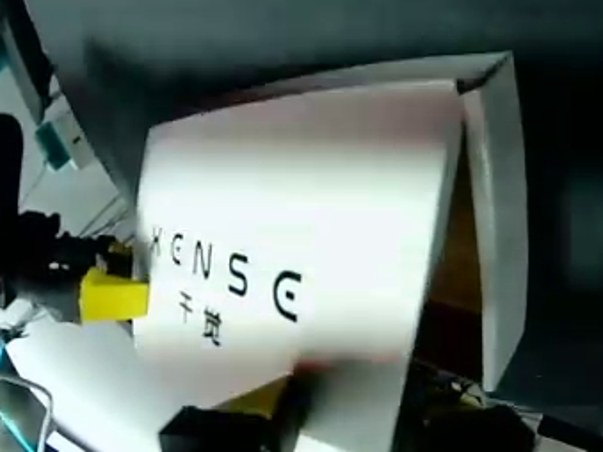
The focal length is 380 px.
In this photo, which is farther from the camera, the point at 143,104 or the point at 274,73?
the point at 143,104

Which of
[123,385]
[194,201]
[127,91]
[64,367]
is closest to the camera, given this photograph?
[194,201]

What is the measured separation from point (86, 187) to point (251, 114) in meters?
3.06

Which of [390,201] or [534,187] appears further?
[534,187]

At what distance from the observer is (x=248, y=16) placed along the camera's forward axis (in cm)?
16.3

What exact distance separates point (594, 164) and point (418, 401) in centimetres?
9.3

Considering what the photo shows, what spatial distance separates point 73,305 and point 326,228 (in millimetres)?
146

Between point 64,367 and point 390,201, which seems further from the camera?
point 64,367

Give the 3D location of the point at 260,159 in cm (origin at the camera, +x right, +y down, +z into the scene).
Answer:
(-1.4, -2.2, 12.4)

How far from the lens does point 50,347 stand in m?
2.45

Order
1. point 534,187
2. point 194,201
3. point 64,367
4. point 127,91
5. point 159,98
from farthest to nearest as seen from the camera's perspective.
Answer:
point 64,367 > point 127,91 > point 159,98 > point 194,201 > point 534,187

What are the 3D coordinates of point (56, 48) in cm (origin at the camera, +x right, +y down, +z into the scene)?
(-41.5, -29.1, 46.8)

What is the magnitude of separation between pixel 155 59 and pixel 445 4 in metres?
0.23

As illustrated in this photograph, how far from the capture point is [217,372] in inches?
5.76

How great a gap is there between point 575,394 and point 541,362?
0.04 metres

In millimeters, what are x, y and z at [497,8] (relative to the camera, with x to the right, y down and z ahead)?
(57, -67, 87)

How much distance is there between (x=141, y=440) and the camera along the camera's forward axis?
305.6 cm

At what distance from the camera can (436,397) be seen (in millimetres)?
84

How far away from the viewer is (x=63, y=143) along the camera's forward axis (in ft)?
7.43

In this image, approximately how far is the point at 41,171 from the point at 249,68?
9.712 feet

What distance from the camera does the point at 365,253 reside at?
0.09m

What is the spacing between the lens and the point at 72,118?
90.14 inches

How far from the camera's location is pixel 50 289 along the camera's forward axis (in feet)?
0.54
